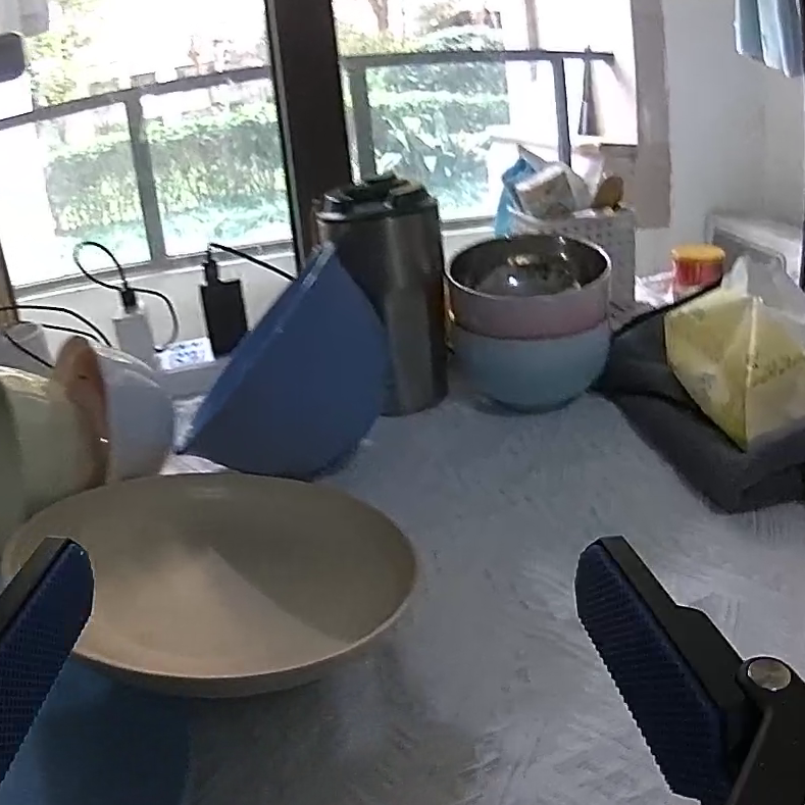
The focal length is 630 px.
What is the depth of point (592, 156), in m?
2.01
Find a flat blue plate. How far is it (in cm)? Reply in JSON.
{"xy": [67, 797], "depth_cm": 18.0}
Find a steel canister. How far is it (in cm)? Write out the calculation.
Position in the image: (394, 297)
Endpoints: (364, 178), (442, 399)
Apparent size = √((442 − 364)² + (399 − 178)²) = 234 px
Actual size ≈ 16.9 cm
Distance = focal length × actual size / apparent size = 630 × 16.9 / 234 = 45.5 cm
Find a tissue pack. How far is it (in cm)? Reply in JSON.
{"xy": [761, 358], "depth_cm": 28.8}
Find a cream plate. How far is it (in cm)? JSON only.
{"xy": [231, 583], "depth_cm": 30.0}
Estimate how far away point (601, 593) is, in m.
0.10
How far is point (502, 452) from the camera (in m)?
0.38
